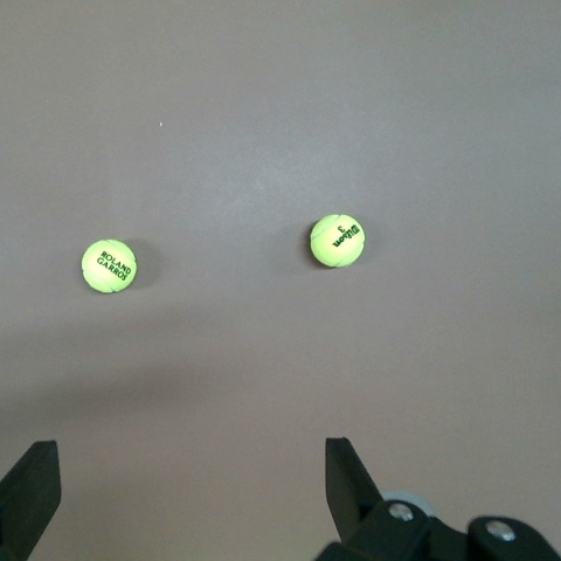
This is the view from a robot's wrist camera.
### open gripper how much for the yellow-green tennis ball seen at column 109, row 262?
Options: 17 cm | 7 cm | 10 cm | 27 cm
7 cm

